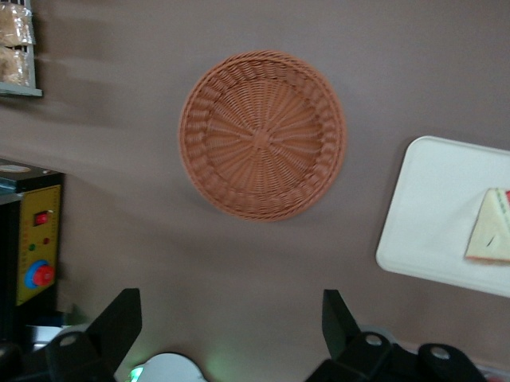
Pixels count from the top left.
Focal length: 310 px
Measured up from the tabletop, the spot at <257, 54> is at 52 mm.
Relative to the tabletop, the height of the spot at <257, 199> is 20 mm.
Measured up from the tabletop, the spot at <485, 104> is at 0 mm.
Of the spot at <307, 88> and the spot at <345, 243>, the spot at <307, 88> is higher.
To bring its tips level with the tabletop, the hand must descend 447 mm.
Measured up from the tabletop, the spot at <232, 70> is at 37 mm.
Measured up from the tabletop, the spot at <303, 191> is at 29 mm.
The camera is 595 mm above the tabletop.
